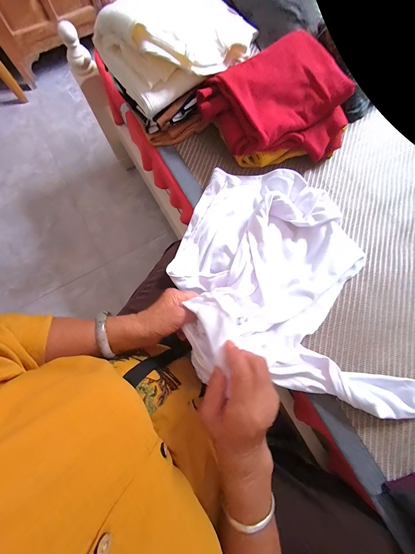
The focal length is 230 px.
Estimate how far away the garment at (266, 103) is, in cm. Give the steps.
Opposite edges: (228, 149), (351, 80)
Actual span ≈ 27.6 cm
Apparent span = √((351 − 228)² + (149 − 80)²) = 141 px
Depth = focal length × actual span ÷ apparent span = 230 × 27.6 ÷ 141 = 45.0 cm
